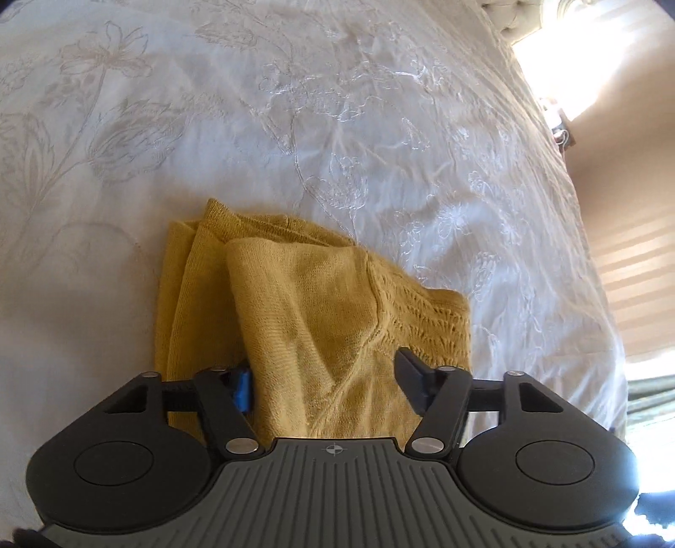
the surface at x=268, y=462 vs the surface at x=146, y=133 nearer	The surface at x=268, y=462.
mustard-yellow knit garment in view	YES.
white embroidered bedspread position in the image	x=295, y=126
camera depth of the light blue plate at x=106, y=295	Not in the image.
measured depth of the surface at x=188, y=109	15 cm.
